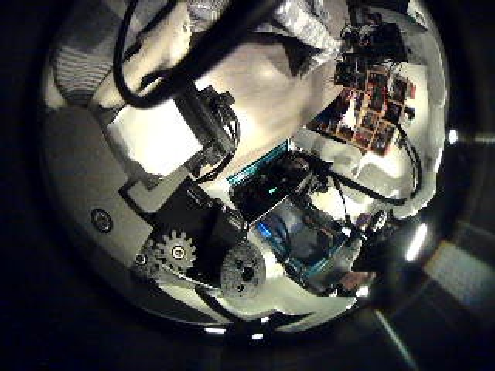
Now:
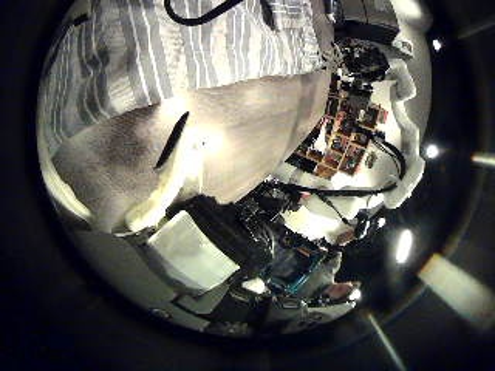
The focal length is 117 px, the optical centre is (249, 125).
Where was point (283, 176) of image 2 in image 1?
[308, 146]
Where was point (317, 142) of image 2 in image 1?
[346, 118]
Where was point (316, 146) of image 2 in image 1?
[345, 121]
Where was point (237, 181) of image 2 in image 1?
[252, 136]
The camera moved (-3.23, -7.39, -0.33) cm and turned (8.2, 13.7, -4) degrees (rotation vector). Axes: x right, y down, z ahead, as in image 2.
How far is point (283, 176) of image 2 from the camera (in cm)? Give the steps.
Same point in image 1: (308, 146)
Lens distortion: too large to triangulate
Depth ≈ 49.5 cm
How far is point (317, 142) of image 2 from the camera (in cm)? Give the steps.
Same point in image 1: (346, 118)
Lens distortion: too large to triangulate
Depth ≈ 154.8 cm
